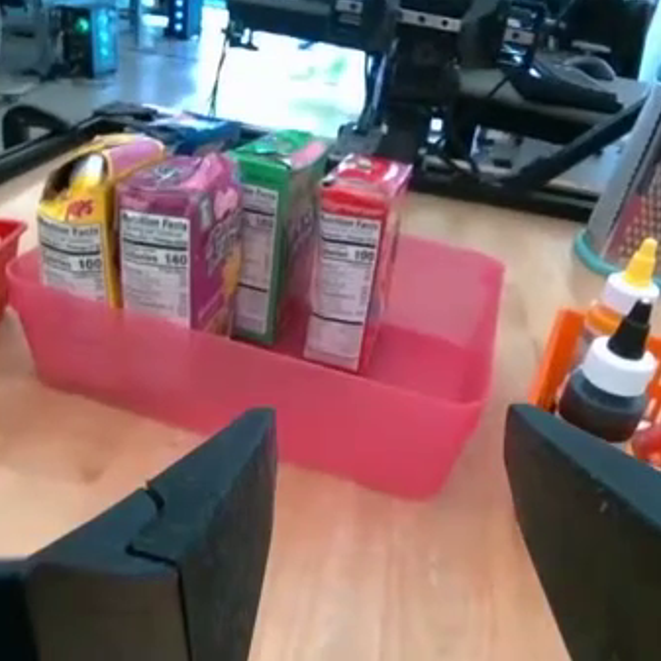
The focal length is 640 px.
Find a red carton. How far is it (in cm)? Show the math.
Pixel: (365, 185)
Edge pixels: (315, 255), (388, 268)
Apparent size = √((388 - 315)² + (268 - 255)²) = 74 px
Physical size ≈ 4.3 cm
Depth = focal length · physical size / apparent size = 640 · 4.3 / 74 = 37.2 cm
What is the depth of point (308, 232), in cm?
42.8
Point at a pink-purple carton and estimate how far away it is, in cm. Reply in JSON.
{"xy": [181, 195], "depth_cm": 30.3}
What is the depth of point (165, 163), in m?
0.34
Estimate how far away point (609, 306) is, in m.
0.34
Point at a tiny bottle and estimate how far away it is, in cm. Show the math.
Pixel: (605, 397)
Edge pixels: (588, 351), (647, 381)
Apparent size = √((647 - 588)² + (381 - 351)²) = 66 px
Physical size ≈ 2.8 cm
Depth = focal length · physical size / apparent size = 640 · 2.8 / 66 = 27.2 cm
